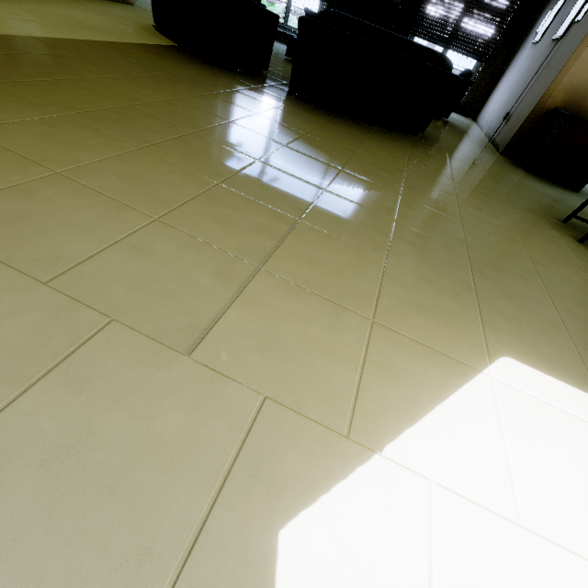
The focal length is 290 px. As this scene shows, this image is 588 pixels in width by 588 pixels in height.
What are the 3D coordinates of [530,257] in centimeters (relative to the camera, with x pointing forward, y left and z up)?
(210, -169, 26)

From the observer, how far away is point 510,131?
199 inches

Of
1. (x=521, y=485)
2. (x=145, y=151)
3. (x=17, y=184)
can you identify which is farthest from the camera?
(x=145, y=151)

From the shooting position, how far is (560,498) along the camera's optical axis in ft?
2.80

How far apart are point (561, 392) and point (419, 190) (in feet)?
5.96

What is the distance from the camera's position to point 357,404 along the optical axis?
89cm

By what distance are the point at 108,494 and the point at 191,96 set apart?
299 cm

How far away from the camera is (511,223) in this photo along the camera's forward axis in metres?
2.53

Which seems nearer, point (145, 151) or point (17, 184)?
point (17, 184)

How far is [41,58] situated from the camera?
2.24 metres

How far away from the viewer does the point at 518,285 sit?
1.74 m

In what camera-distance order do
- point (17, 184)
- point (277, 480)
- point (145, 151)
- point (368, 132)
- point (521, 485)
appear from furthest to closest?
point (368, 132) > point (145, 151) > point (17, 184) > point (521, 485) > point (277, 480)

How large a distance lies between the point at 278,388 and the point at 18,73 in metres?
2.67

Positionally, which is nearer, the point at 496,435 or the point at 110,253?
the point at 496,435

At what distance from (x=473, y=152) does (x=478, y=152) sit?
0.12 meters

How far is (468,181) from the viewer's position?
3146mm

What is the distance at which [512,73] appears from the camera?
21.5ft

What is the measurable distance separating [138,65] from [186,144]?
1.77 metres

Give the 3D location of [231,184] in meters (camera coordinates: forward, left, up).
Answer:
(1.65, 0.35, 0.62)

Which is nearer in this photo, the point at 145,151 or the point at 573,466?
the point at 573,466

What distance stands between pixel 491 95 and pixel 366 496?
32.4 feet

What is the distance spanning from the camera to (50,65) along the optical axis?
2.18m

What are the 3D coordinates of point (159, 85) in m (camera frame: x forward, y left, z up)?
(2.55, 1.17, 1.81)
